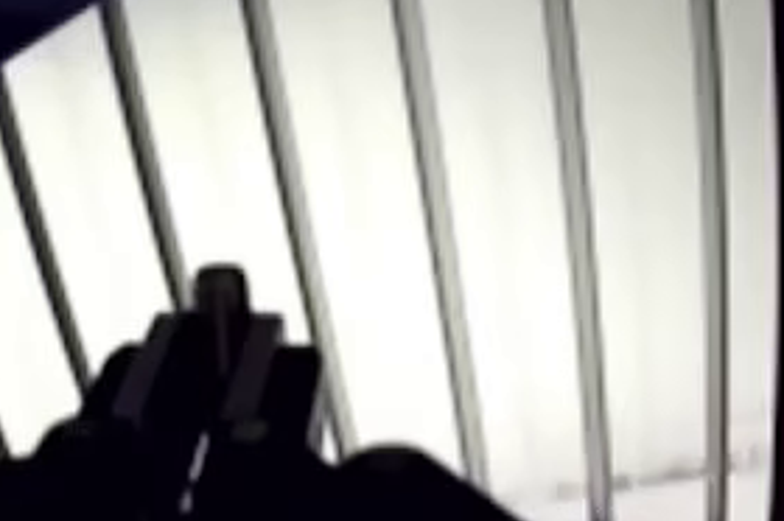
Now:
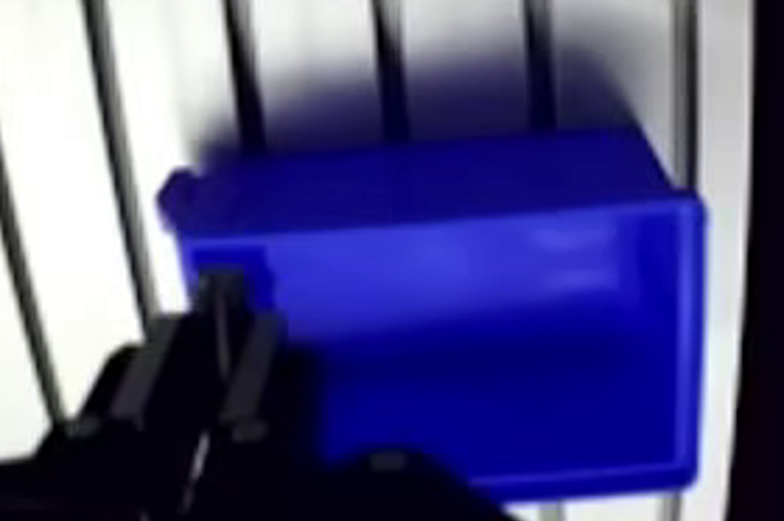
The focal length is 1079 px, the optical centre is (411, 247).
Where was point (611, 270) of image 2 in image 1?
out of view
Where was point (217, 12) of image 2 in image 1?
out of view
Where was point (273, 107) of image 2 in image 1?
out of view
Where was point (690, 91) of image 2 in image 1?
out of view
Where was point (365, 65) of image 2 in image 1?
out of view
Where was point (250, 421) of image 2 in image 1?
on the gripper
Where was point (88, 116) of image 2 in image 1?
out of view
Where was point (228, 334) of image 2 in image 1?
on the gripper
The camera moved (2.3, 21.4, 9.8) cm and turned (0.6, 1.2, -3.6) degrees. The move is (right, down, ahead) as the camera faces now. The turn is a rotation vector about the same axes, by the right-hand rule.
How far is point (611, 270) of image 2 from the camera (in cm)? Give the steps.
Match in image 1: out of view, so can't triangulate
Depth: about 38.4 cm
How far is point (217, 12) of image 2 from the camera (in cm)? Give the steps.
Match in image 1: out of view, so can't triangulate
Depth: about 35.0 cm
